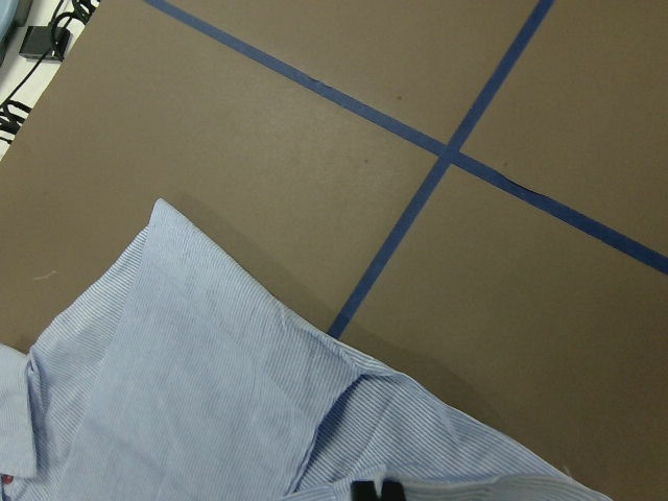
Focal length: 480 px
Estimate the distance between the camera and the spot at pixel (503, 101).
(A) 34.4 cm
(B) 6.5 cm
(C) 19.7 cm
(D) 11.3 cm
A

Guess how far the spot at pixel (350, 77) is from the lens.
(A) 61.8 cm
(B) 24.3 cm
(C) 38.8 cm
C

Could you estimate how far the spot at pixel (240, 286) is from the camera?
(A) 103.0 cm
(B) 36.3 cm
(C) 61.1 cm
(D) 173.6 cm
B

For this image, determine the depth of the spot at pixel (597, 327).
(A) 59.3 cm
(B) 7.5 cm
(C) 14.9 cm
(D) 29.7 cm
D

